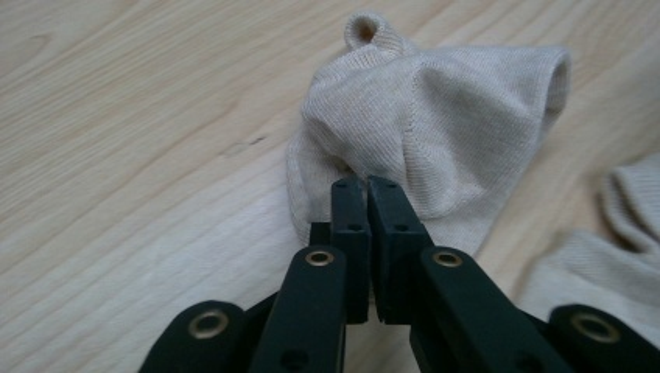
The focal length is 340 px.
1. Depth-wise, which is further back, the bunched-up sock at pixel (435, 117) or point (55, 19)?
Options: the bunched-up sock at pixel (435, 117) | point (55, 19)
point (55, 19)
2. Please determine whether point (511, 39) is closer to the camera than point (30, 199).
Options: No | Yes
No
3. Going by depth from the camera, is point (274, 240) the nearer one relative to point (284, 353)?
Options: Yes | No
No
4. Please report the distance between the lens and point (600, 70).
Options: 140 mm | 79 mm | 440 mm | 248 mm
140 mm
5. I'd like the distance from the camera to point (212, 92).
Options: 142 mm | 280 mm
142 mm
